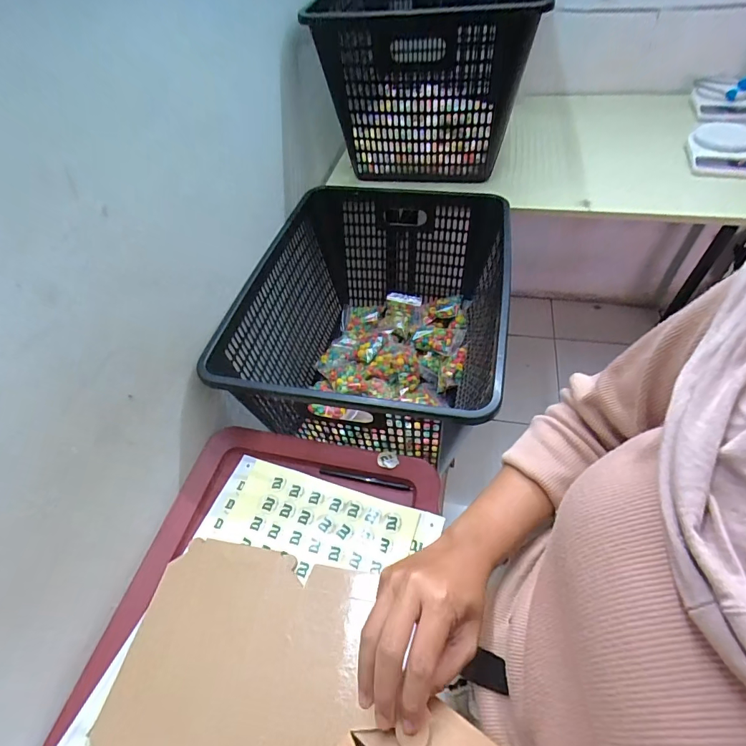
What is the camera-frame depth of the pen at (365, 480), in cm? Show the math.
Edge pixels: (319, 469), (413, 488)
True size across the line of sight: about 14.1 cm
Size in the image = sqrt((413 - 319)^2 + (488 - 469)^2) = 96 px
Focal length: about 420 px
Depth = focal length * true size / size in the image = 420 * 14.1 / 96 = 61.7 cm
